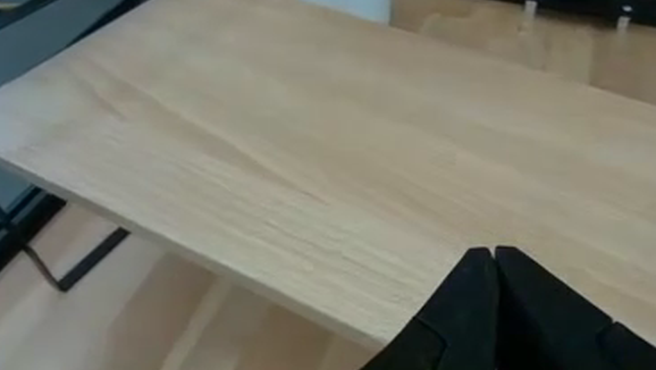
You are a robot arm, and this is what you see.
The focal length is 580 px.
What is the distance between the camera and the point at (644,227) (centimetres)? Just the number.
24.9
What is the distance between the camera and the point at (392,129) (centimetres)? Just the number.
31.0
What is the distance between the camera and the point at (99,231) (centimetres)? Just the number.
47.5
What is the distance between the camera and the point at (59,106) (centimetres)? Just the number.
34.4
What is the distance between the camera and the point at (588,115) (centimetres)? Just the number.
30.6
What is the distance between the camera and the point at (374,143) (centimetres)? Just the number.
30.3
